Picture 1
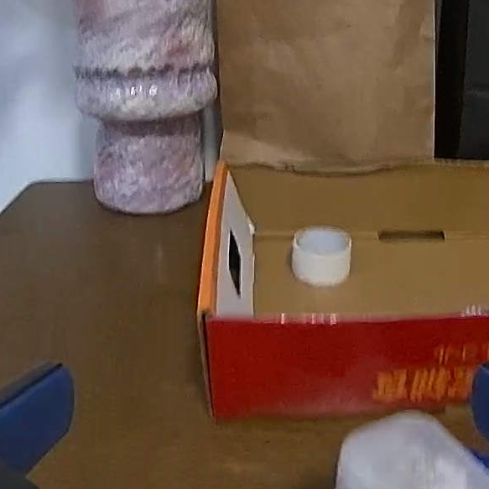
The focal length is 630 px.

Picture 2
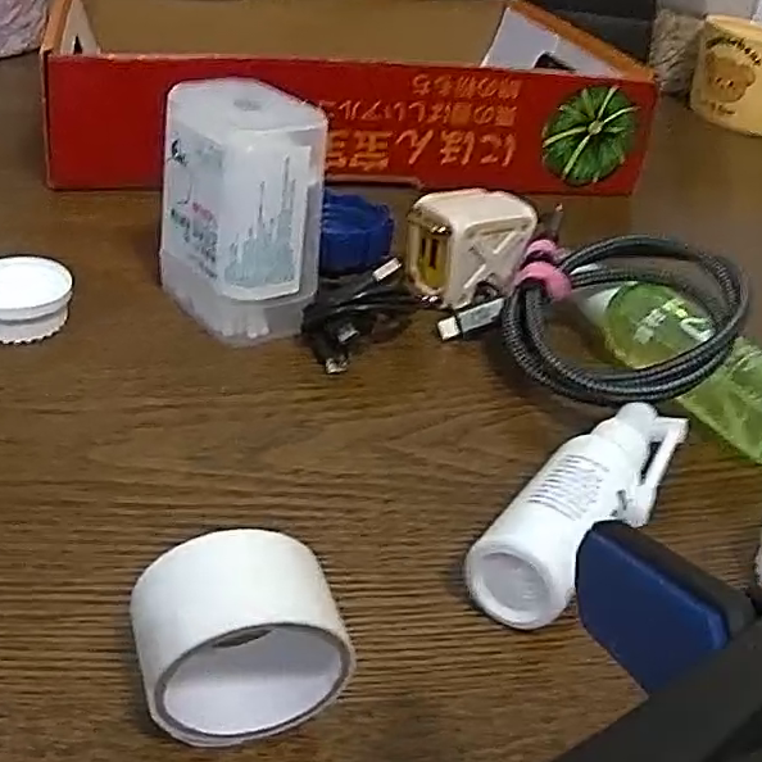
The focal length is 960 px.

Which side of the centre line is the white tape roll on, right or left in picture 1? right
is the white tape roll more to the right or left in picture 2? left
